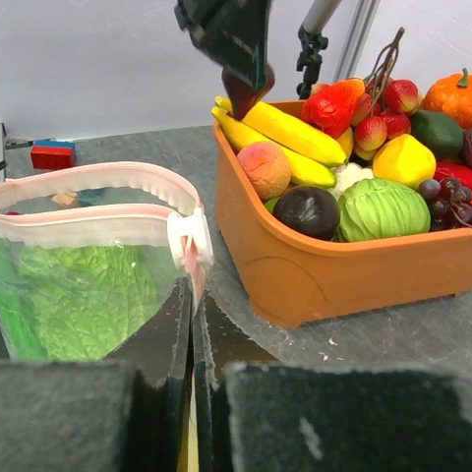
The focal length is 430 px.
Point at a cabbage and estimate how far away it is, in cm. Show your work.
Location: (382, 208)
Edges: (378, 178), (385, 237)
Span in the image = √((385 − 378)² + (237 − 178)²) = 59 px
Real span ≈ 6.1 cm
Depth = focal length × real span ÷ span in the image = 430 × 6.1 ÷ 59 = 44.5 cm
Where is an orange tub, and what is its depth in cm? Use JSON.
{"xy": [313, 279], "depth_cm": 43.4}
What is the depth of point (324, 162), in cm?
48.0
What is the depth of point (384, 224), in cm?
40.4
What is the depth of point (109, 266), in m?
0.182
